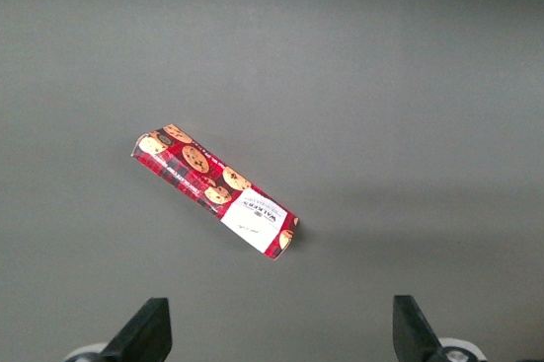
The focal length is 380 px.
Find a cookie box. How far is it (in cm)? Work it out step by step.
Position in the image: (167, 150)
Endpoints: (144, 134), (289, 242)
Size in pixels = sqrt((289 - 144)**2 + (242 - 134)**2) = 181 px
True size ~ 23.7 cm
Depth = focal length * true size / size in pixels = 380 * 23.7 / 181 = 49.8 cm
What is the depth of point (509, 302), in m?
0.601
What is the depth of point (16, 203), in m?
0.552
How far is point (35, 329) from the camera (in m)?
0.598
